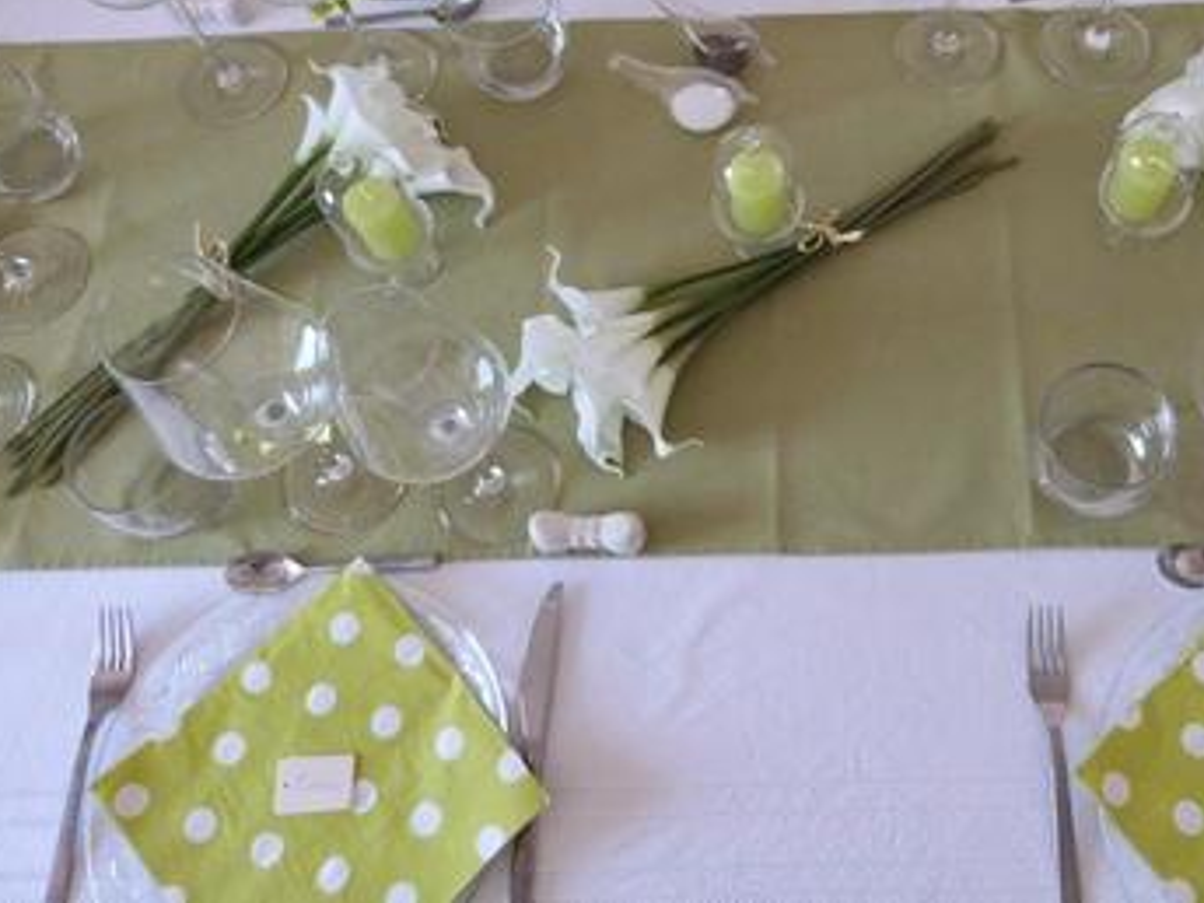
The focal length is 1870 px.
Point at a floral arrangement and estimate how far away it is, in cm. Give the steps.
Location: (694, 306)
Endpoints: (516, 393), (999, 131)
Apparent size = sqrt((999 - 516)^2 + (393 - 131)^2) = 549 px
Physical size ≈ 33.6 cm
Depth = focal length * physical size / apparent size = 1870 * 33.6 / 549 = 114.4 cm
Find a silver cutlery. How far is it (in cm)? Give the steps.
Location: (533, 719)
Endpoints: (516, 901), (551, 586)
Apparent size = sqrt((551 - 516)^2 + (901 - 586)^2) = 317 px
Physical size ≈ 18.2 cm
Depth = focal length * physical size / apparent size = 1870 * 18.2 / 317 = 107.4 cm
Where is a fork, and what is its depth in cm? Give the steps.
Location: (99, 708)
Endpoints: (54, 901), (124, 607)
Apparent size = sqrt((124 - 54)^2 + (901 - 607)^2) = 302 px
Physical size ≈ 17.6 cm
Depth = focal length * physical size / apparent size = 1870 * 17.6 / 302 = 109.0 cm
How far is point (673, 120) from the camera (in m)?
1.286
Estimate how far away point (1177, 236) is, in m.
1.222
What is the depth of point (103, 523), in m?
1.138
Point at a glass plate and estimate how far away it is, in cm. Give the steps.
Location: (197, 680)
Endpoints: (82, 806), (421, 593)
Apparent size = sqrt((421 - 82)^2 + (806 - 593)^2) = 400 px
Physical size ≈ 23.3 cm
Depth = focal length * physical size / apparent size = 1870 * 23.3 / 400 = 108.9 cm
